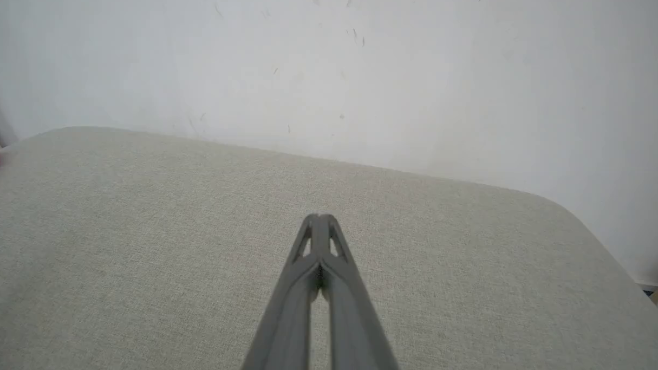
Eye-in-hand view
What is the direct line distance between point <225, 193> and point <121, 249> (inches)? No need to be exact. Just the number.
5
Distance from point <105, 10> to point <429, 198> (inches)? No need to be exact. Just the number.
31
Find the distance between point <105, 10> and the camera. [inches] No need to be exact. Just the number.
23
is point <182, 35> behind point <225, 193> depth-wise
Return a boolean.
true
